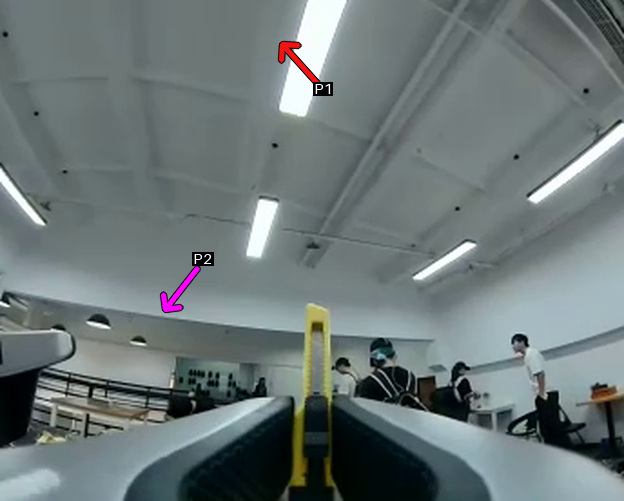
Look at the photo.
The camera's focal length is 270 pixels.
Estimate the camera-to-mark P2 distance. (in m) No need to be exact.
It's 4.1 m away.
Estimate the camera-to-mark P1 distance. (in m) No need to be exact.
2.1 m, roughly.
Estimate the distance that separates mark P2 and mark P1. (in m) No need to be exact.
They're about 4.0 m apart.
